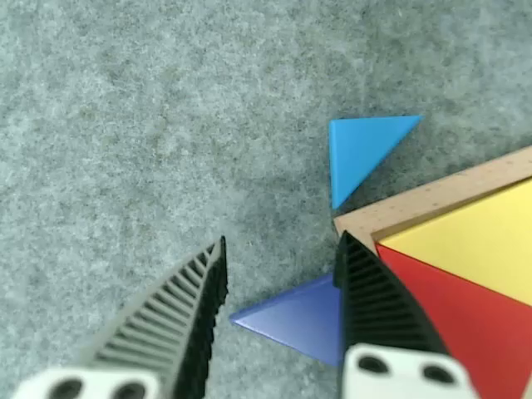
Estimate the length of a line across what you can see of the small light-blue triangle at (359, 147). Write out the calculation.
Physical size ≈ 2.4 cm
Edges: (331, 121), (378, 164)
Apparent size = √((378 − 331)² + (164 − 121)²) = 64 px
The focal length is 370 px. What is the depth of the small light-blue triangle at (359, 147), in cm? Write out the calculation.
Distance = focal length × physical size / apparent size = 370 × 2.4 / 64 = 13.9 cm
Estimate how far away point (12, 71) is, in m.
0.172
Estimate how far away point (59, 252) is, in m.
0.165
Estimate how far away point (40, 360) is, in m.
0.164
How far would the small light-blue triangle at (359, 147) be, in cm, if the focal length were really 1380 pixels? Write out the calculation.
Distance = focal length × physical size / apparent size = 1380 × 2.4 / 64 = 51.8 cm
